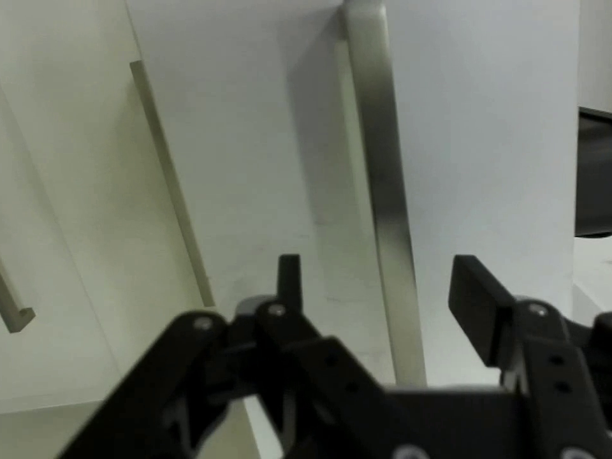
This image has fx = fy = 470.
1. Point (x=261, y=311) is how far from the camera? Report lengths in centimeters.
12.3 centimeters
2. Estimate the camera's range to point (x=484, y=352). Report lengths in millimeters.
141 millimeters
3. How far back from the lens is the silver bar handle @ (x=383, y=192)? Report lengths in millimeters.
177 millimeters
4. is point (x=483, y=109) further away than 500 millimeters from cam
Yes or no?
No
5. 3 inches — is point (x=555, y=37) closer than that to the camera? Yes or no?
No
